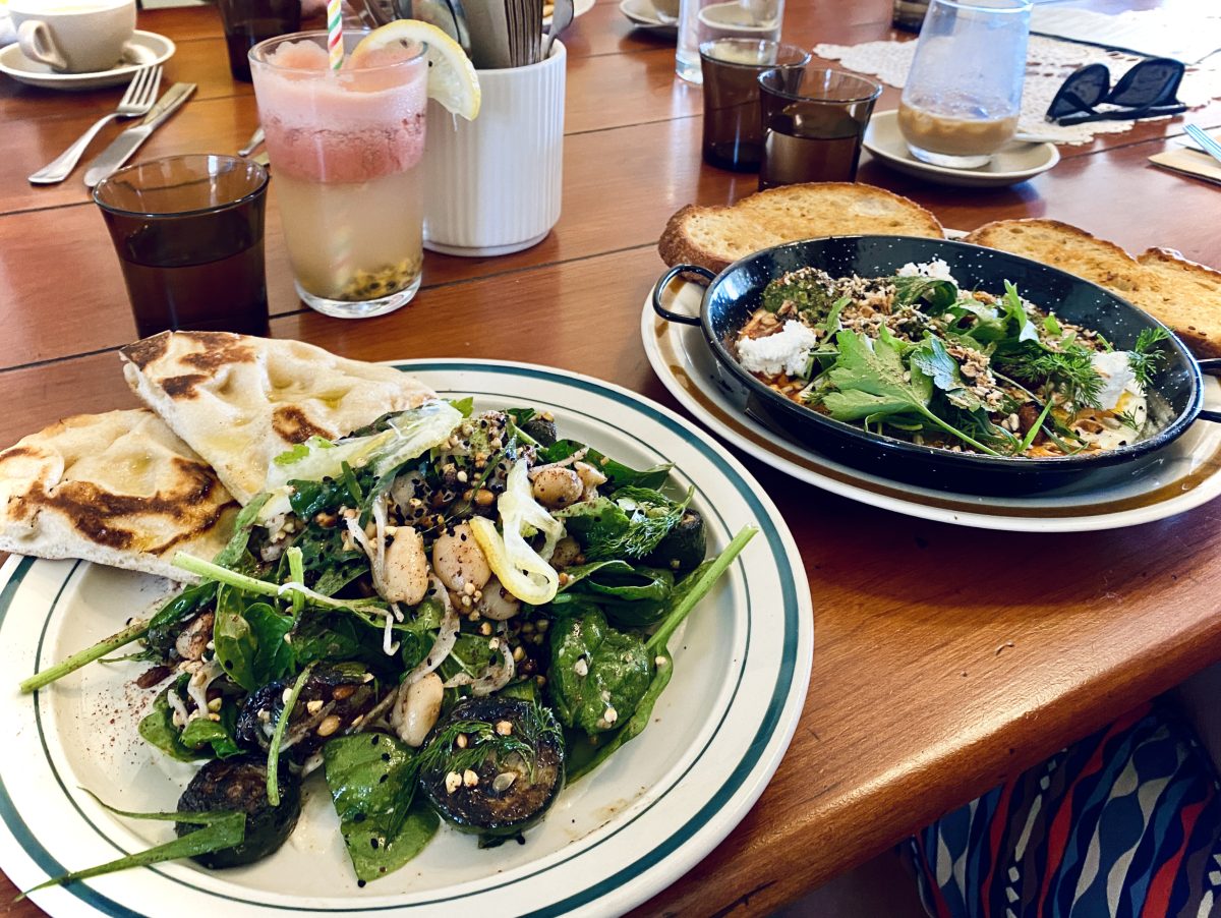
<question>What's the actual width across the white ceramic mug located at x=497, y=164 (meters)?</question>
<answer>0.080</answer>
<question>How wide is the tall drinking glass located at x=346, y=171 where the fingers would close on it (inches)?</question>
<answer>3.0</answer>
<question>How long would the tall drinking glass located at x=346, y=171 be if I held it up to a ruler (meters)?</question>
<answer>0.143</answer>
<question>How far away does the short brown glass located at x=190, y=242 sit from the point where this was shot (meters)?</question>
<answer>0.594</answer>
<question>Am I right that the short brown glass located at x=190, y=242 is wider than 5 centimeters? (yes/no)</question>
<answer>Yes</answer>
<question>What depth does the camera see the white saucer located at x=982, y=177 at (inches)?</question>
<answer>32.4</answer>
